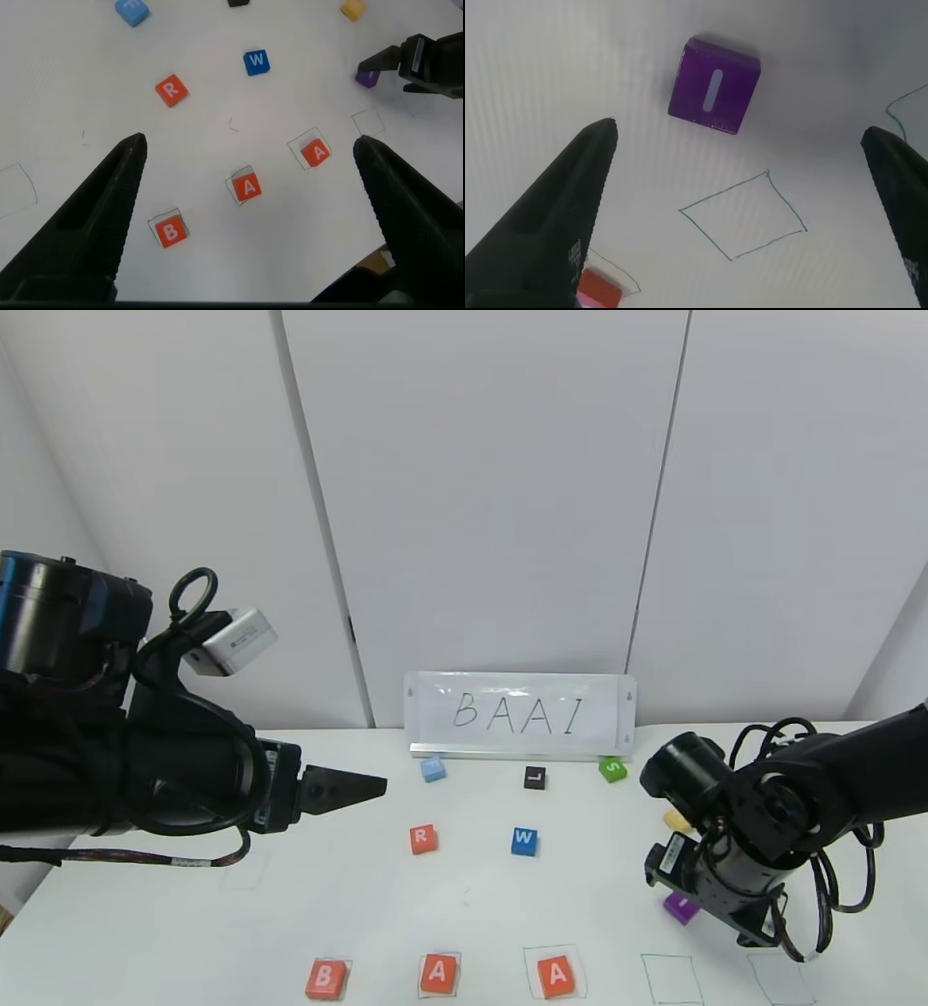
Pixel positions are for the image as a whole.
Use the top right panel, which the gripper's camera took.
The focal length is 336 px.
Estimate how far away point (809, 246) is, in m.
0.18
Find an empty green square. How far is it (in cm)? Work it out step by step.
Pixel: (745, 215)
Endpoints: (707, 236), (786, 200)
Apparent span = √((786 − 707)² + (236 − 200)²) = 87 px
Real span ≈ 4.9 cm
Distance from the camera = focal length × real span ÷ apparent span = 336 × 4.9 ÷ 87 = 18.9 cm
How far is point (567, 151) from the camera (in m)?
0.10
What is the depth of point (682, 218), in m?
0.18
